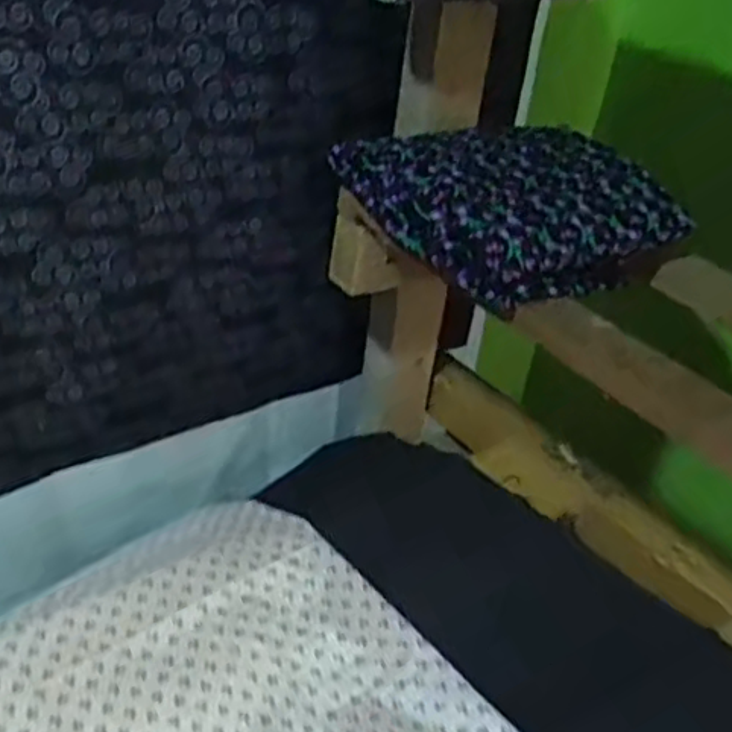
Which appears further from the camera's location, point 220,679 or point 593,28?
point 593,28

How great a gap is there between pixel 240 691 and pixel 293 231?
387 millimetres

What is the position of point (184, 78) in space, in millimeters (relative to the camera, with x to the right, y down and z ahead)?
(-132, -209, 636)

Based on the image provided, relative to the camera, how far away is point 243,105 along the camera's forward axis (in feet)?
2.218

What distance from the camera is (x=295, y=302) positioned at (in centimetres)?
79.4

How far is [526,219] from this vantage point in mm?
576

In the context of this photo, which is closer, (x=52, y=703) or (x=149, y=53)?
(x=52, y=703)

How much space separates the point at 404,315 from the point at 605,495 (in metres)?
0.232

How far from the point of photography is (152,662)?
0.543m

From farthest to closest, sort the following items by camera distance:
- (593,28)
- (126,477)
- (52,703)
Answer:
(593,28) → (126,477) → (52,703)

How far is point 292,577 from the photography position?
61.6cm

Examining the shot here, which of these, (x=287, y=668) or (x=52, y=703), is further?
(x=287, y=668)

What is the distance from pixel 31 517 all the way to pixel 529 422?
461 mm

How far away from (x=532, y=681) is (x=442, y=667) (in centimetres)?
19.3

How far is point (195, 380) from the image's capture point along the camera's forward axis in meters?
0.787

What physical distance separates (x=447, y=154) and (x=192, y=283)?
235 millimetres

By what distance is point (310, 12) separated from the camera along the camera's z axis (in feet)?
2.154

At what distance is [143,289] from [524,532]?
36.4 cm

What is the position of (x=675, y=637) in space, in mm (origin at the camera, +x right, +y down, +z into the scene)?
(221, 194, 625)

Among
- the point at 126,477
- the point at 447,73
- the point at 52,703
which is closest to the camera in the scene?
the point at 52,703

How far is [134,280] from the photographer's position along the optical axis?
0.682 metres

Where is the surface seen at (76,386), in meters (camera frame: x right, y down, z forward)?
(-0.234, 0.017, 0.693)

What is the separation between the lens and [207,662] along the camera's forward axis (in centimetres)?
54.8
